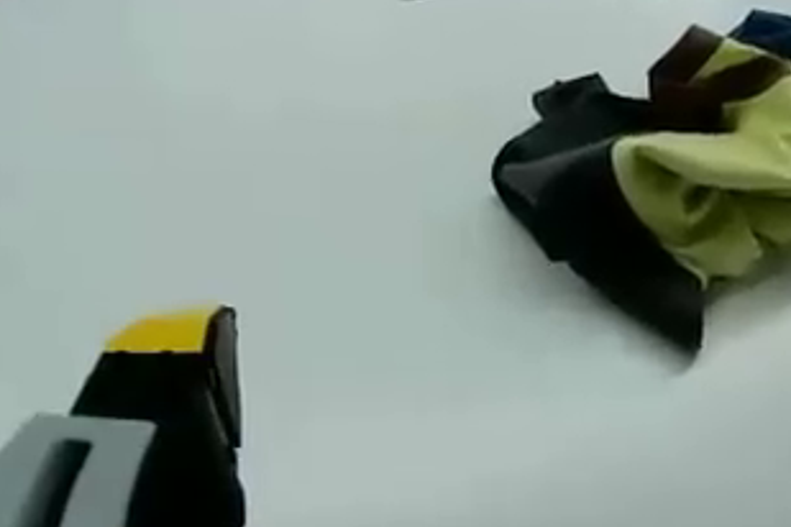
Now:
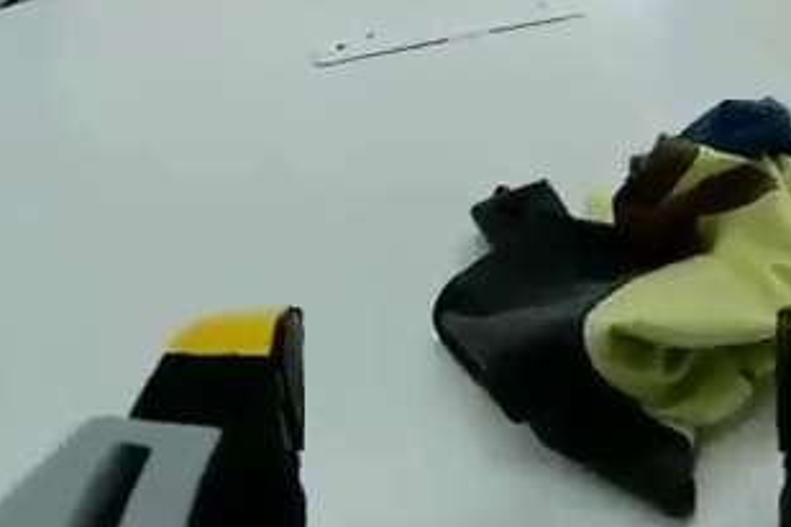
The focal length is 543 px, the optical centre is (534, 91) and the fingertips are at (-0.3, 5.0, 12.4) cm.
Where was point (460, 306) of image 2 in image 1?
[516, 159]
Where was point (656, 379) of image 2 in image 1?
[677, 217]
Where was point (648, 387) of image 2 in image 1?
[669, 224]
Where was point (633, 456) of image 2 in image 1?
[644, 279]
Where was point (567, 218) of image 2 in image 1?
[610, 97]
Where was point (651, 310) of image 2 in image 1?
[674, 144]
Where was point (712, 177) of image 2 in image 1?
[735, 65]
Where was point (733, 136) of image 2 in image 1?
[758, 40]
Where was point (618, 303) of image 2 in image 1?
[646, 138]
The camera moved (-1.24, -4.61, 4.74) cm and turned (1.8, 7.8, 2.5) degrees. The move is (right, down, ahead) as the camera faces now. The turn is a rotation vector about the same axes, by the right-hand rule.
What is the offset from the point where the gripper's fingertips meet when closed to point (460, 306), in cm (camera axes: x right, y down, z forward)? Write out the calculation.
Match in image 1: (516, 159)
Lens distortion: too large to triangulate
Depth by eye ≈ 21.2 cm
Right of the camera ≈ -3.0 cm
Down from the camera ≈ 9.0 cm
From the fingertips = (right, down, depth) − fingertips = (-3.0, 9.0, 21.2) − (-0.3, 5.0, 12.4) = (-2.7, 4.0, 8.8) cm
Between the fingers? no
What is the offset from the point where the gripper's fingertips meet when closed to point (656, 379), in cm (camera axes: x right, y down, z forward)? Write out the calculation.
Match in image 1: (677, 217)
Lens distortion: too large to triangulate
Depth by eye ≈ 16.7 cm
Right of the camera ≈ 4.3 cm
Down from the camera ≈ 10.1 cm
From the fingertips = (right, down, depth) − fingertips = (4.3, 10.1, 16.7) − (-0.3, 5.0, 12.4) = (4.6, 5.1, 4.3) cm
Between the fingers? no
